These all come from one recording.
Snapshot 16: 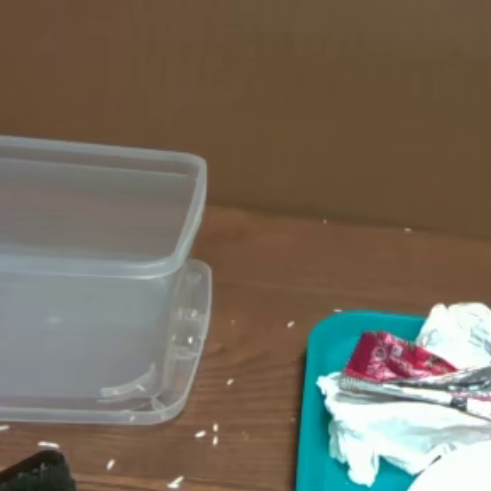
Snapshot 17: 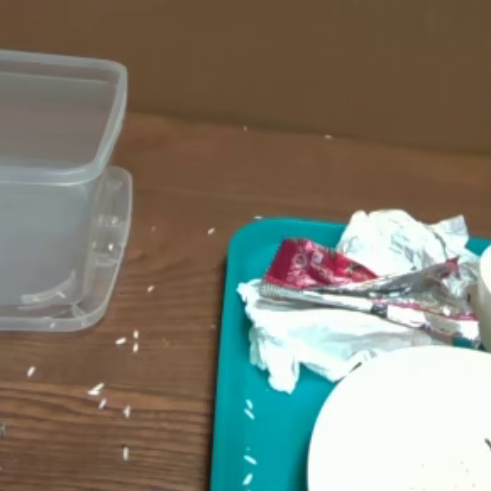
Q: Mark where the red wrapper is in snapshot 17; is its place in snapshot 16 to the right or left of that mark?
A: right
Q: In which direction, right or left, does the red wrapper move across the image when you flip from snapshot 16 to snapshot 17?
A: left
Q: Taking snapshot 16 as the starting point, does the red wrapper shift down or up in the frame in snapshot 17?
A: up
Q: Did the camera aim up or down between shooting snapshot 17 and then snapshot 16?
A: up
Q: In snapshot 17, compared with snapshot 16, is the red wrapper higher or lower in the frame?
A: higher
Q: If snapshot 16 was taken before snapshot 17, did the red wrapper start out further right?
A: yes
